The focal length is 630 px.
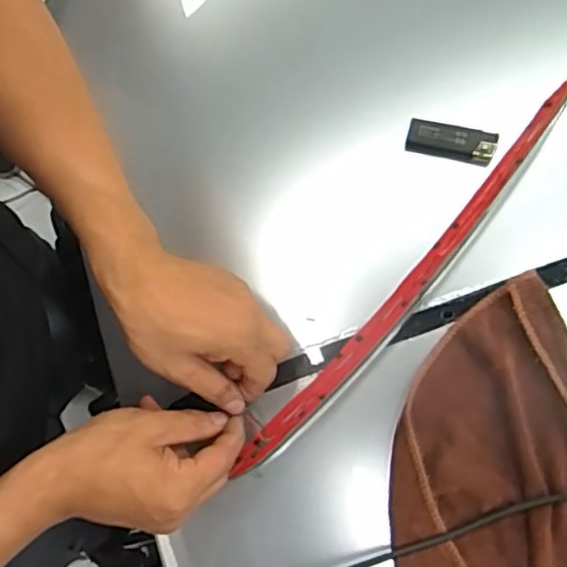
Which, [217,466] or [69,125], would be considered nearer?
[69,125]

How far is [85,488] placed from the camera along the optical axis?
39.5 centimetres

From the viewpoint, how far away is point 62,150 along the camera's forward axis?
1.251 ft

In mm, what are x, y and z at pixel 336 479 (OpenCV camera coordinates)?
(73, 281, 911)

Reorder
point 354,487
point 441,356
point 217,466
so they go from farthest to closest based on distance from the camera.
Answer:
point 354,487 → point 441,356 → point 217,466

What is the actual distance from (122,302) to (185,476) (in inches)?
4.81

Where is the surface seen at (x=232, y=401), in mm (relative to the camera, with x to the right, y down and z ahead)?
(-38, 85, 454)

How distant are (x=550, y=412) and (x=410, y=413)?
93 mm

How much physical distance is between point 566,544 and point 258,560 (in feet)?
1.662

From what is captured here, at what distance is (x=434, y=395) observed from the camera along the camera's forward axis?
469 millimetres

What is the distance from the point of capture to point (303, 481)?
0.917 meters

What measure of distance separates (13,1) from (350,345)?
0.322 meters

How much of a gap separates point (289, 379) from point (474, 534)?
0.167m

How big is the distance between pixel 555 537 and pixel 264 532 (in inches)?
20.36

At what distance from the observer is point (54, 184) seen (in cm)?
39.0

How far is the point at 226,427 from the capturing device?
0.457 meters

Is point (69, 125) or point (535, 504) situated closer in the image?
point (69, 125)

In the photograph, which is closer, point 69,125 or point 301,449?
point 69,125

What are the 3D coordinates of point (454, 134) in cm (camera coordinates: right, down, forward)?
(13.2, -11.6, 50.7)

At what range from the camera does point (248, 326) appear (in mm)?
418

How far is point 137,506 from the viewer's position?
39.8 cm

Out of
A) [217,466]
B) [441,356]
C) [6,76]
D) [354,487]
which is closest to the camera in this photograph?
[6,76]

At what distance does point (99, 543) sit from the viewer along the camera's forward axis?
50.88 inches
